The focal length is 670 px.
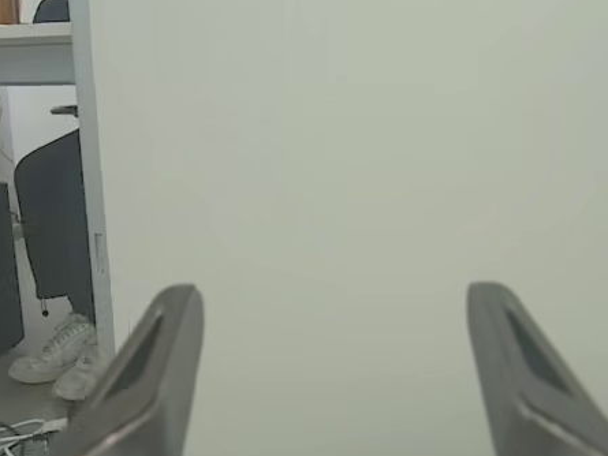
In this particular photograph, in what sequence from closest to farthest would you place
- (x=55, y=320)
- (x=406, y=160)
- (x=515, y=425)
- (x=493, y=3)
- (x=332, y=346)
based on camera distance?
(x=515, y=425) < (x=493, y=3) < (x=406, y=160) < (x=332, y=346) < (x=55, y=320)

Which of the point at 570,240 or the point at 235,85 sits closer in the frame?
the point at 570,240

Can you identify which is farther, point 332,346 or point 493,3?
point 332,346

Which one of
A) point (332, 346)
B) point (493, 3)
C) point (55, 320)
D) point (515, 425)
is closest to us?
point (515, 425)

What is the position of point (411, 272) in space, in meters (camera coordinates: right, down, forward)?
(0.120, 0.050, 0.735)

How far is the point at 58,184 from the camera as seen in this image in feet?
5.092

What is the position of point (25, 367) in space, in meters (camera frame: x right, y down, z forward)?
(-0.669, 0.340, 1.645)

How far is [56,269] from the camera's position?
159.3 cm

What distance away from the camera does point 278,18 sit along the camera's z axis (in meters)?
0.735

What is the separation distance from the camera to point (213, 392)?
856mm

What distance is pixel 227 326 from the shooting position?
83.3 cm

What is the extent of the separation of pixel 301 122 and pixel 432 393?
0.340 meters

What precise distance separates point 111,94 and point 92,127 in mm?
46

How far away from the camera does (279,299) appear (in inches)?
31.49

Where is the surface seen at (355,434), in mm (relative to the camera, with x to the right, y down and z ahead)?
(63, 250, 796)

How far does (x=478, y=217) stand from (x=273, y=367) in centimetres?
31.1

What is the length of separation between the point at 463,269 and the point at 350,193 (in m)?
0.150

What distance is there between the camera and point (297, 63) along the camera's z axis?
2.418ft

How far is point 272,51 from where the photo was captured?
0.744 metres

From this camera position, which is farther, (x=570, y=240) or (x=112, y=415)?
(x=570, y=240)

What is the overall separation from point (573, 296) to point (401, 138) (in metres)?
0.245

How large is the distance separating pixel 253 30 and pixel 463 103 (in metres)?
0.244

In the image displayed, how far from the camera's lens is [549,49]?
2.114ft
